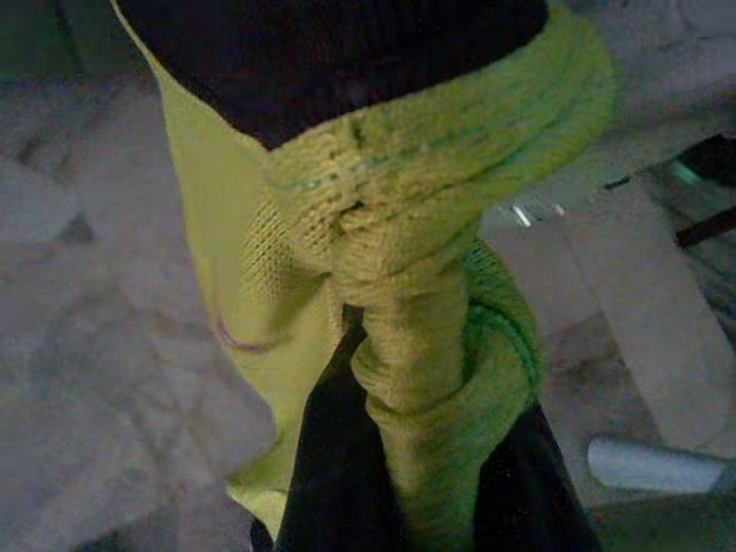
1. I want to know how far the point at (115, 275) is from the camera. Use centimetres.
The distance from the camera to the point at (115, 275) is 66.3cm.
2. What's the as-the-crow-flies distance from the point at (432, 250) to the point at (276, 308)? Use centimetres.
The estimated distance from the point at (276, 308) to the point at (432, 250) is 6.4cm.
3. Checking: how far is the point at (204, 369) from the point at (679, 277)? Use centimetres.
The actual distance between the point at (204, 369) and the point at (679, 277) is close to 100.0cm.
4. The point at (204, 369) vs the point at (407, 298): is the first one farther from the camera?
Yes.
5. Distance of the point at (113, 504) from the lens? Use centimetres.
The camera is separated from the point at (113, 504) by 58.2cm.
